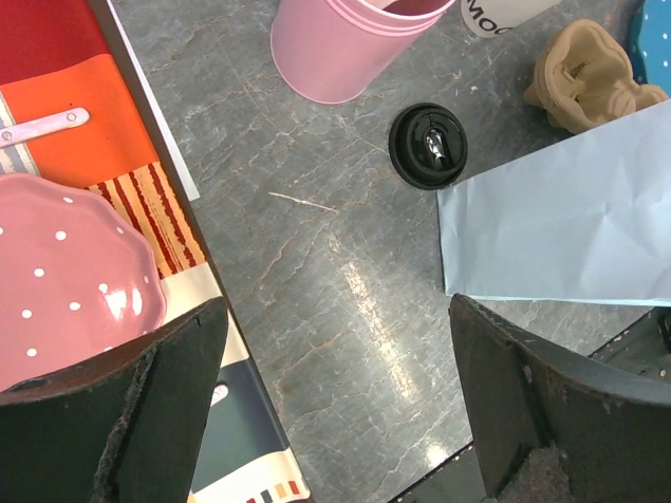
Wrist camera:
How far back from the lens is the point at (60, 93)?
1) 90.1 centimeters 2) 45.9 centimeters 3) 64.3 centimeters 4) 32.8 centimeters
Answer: 4) 32.8 centimeters
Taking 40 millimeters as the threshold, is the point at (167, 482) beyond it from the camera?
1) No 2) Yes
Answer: 2) Yes
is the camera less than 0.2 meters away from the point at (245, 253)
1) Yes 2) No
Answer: 2) No
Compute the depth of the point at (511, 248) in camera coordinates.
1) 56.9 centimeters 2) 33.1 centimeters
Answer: 2) 33.1 centimeters
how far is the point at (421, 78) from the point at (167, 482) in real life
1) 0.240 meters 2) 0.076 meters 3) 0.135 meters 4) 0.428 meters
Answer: 4) 0.428 meters
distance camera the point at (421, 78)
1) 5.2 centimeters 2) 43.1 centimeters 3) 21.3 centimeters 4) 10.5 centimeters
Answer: 2) 43.1 centimeters
